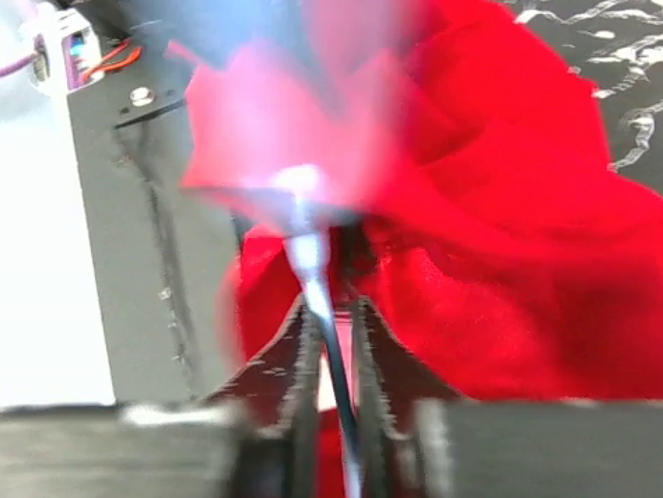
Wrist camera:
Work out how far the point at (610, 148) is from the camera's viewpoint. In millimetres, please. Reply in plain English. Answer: From where the picture was taken, the point at (610, 148) is about 363 mm away.
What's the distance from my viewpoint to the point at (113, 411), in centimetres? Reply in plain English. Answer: The point at (113, 411) has a depth from the camera of 3.4 cm.
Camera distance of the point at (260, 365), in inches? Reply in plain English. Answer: The point at (260, 365) sits 3.7 in from the camera.
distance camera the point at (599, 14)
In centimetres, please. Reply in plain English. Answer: The point at (599, 14) lies at roughly 38.4 cm from the camera.
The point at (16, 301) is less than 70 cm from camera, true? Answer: Yep.
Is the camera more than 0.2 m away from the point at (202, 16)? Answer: Nope.
